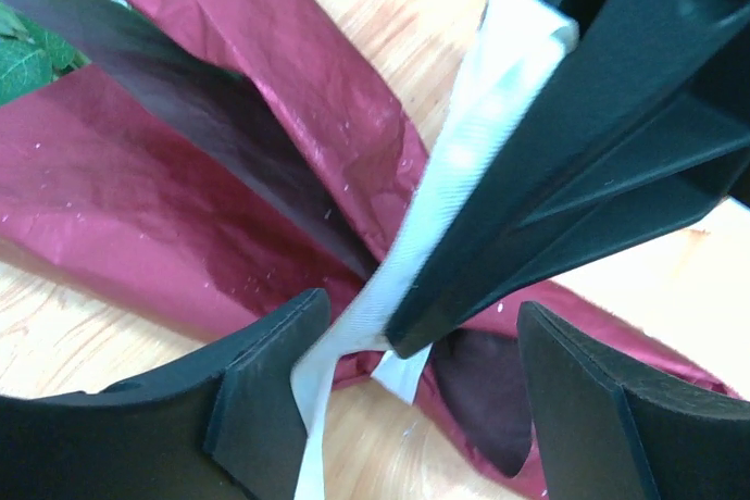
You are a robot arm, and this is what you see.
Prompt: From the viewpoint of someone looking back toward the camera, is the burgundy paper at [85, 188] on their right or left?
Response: Right

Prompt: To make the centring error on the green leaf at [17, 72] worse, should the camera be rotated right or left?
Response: Right

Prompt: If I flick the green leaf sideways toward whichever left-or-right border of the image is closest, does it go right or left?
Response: Left

